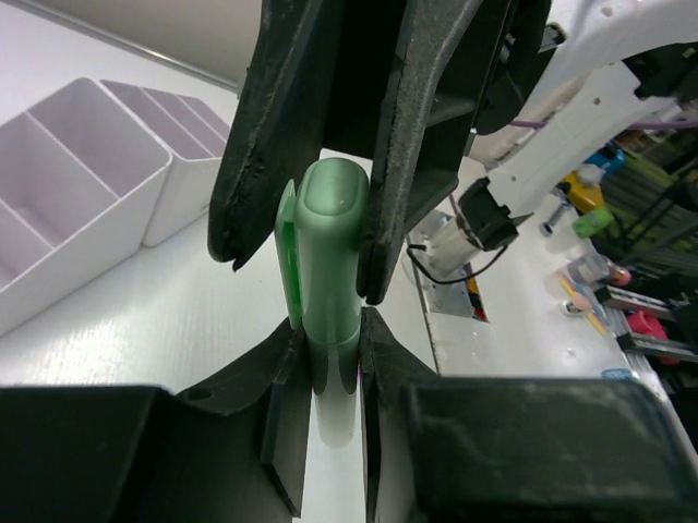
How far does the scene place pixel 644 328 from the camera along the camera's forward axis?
35.64 inches

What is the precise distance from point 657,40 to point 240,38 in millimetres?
561

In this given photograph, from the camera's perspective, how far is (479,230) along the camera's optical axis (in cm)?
55.3

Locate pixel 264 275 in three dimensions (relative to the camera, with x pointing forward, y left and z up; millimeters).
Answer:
(482, 99, -9)

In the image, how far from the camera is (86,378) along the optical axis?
1.104 ft

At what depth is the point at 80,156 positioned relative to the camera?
0.351 metres

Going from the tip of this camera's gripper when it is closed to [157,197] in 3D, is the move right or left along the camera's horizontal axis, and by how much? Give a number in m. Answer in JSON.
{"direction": "left", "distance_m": 0.158}

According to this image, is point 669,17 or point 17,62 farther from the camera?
point 17,62

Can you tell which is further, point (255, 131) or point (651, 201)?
point (651, 201)

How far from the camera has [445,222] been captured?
27.33 inches

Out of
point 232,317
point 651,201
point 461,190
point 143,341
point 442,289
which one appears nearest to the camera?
point 143,341

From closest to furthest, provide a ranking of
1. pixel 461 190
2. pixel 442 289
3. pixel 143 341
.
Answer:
pixel 143 341 < pixel 442 289 < pixel 461 190

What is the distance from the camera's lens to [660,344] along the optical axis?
0.871m

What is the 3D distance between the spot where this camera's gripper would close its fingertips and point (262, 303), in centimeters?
32.5

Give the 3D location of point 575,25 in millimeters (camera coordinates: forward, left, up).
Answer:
(237, -125, 136)

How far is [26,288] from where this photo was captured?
0.292m

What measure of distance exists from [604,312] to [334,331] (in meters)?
0.943

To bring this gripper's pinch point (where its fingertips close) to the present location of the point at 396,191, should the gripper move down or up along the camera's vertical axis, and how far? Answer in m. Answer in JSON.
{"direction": "up", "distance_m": 0.029}

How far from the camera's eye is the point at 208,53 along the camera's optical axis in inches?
26.19

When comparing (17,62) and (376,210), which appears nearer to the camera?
(376,210)

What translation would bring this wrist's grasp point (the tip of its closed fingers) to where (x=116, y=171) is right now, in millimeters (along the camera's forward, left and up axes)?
(198, 188, 95)

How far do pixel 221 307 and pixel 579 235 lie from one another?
0.898 m

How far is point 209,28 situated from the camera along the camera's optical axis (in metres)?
0.634

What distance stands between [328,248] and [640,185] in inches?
165.15

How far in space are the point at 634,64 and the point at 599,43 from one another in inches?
6.42

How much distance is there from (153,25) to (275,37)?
0.688 meters

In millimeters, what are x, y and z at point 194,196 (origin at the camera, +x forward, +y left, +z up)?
(406, 150, 67)
